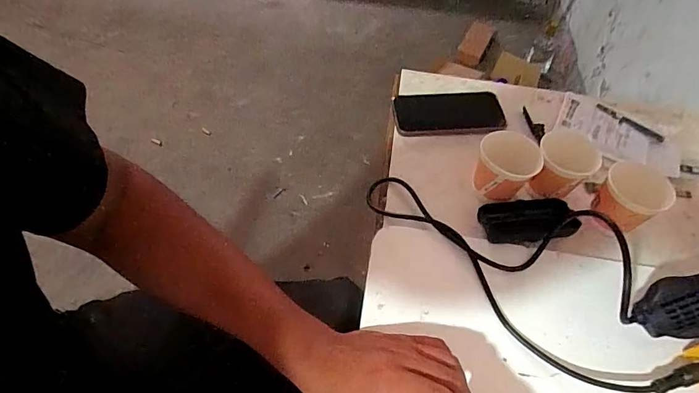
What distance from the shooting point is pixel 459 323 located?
434 millimetres

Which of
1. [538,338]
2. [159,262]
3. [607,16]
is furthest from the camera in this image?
[607,16]

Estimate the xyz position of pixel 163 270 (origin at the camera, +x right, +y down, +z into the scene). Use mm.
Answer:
(-171, 69, 393)

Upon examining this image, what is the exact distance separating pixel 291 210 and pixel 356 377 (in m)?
1.018

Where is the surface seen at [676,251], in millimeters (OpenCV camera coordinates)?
(394, 67, 513)

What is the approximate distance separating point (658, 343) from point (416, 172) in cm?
31.8

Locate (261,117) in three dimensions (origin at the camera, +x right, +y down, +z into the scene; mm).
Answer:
(-316, -285, 1532)

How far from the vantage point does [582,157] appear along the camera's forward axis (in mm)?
501

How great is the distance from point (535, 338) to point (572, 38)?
5.398ft

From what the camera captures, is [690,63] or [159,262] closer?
[159,262]

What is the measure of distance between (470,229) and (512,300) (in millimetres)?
93

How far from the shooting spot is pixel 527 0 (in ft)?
7.040

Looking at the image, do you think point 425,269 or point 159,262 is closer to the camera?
point 159,262

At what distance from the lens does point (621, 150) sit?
1.953 feet

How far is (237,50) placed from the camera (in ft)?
5.484

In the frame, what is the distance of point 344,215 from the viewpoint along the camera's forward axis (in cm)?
131.5

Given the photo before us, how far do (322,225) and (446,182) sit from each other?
82.3 cm

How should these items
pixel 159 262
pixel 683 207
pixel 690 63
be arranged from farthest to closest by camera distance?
pixel 690 63 → pixel 683 207 → pixel 159 262

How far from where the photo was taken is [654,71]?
46.47 inches

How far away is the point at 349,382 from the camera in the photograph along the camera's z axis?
0.339 m

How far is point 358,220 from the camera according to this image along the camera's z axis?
1.305 metres

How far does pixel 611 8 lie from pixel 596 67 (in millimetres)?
189

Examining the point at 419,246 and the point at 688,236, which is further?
the point at 688,236
